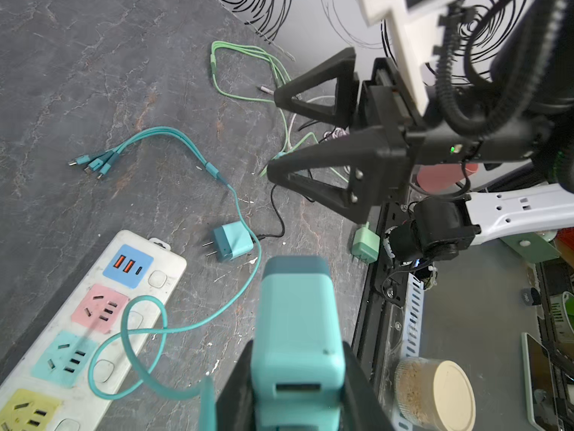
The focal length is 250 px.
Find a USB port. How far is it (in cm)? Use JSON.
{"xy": [297, 388], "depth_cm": 6.8}
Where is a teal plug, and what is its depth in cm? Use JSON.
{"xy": [297, 322], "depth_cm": 7.6}
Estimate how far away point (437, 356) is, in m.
0.442
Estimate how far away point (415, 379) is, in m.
0.349
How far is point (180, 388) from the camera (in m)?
0.272
